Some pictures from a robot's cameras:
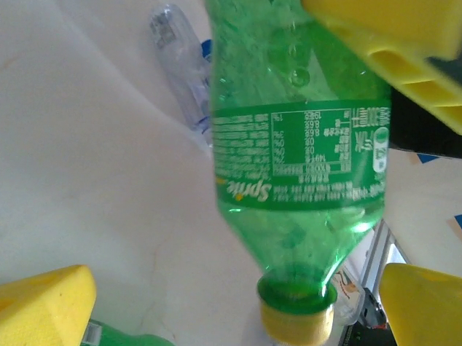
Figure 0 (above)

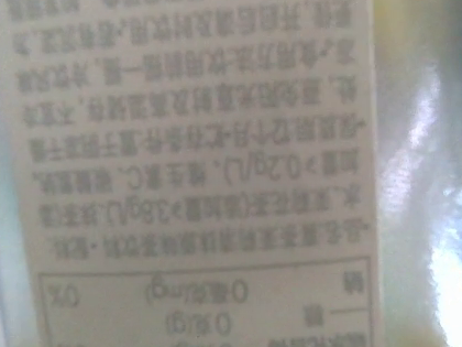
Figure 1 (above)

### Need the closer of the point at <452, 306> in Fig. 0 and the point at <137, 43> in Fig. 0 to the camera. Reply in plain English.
the point at <452, 306> in Fig. 0

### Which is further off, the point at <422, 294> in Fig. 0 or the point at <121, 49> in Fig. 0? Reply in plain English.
The point at <121, 49> in Fig. 0 is the farther one.

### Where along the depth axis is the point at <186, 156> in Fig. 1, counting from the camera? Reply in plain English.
Close to 54 mm.

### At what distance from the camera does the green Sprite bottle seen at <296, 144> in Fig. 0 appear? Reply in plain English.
Close to 80 mm.

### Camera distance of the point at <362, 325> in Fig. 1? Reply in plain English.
I'd say 54 mm.

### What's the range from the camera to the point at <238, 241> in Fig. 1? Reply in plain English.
About 54 mm from the camera.

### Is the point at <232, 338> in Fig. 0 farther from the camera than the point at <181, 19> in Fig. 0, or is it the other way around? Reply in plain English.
The point at <181, 19> in Fig. 0 sits farther back.

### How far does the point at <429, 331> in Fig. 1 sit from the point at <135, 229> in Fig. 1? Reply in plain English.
42 mm

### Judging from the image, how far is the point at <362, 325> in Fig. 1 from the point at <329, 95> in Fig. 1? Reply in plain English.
The distance is about 29 mm.

